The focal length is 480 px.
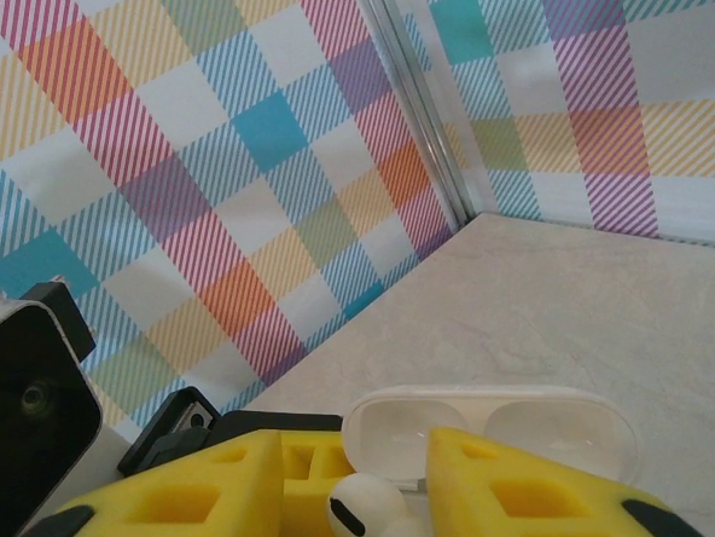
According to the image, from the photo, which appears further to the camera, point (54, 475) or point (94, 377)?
point (94, 377)

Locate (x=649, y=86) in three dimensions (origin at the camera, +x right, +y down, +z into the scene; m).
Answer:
(0.309, -0.193, 0.508)

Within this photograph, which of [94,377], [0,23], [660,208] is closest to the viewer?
[0,23]

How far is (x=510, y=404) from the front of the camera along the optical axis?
3.66 inches

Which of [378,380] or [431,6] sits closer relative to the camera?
[378,380]

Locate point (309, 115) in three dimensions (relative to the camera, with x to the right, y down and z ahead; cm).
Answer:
(-7.1, -22.7, 70.7)

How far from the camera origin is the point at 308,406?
0.616 m

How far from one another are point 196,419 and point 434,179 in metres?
0.749

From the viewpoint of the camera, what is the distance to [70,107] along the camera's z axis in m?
0.549

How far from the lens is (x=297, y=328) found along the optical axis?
76.6cm

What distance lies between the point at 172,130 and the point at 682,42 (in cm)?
57.4

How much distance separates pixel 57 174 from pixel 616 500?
0.644m

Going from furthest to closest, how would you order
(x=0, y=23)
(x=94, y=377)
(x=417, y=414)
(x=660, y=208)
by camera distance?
1. (x=94, y=377)
2. (x=660, y=208)
3. (x=0, y=23)
4. (x=417, y=414)

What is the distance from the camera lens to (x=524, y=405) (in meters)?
0.092

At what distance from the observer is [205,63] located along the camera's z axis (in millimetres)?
617

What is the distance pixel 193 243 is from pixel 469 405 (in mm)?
613

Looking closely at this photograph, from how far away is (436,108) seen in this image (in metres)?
0.787

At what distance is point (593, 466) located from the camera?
0.090 meters

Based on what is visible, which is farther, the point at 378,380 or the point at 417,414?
the point at 378,380

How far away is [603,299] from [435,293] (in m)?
0.229

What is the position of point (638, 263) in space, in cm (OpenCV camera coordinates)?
(33.4, -0.6, 56.7)

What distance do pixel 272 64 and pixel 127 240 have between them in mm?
311

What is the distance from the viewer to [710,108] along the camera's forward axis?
47.6cm
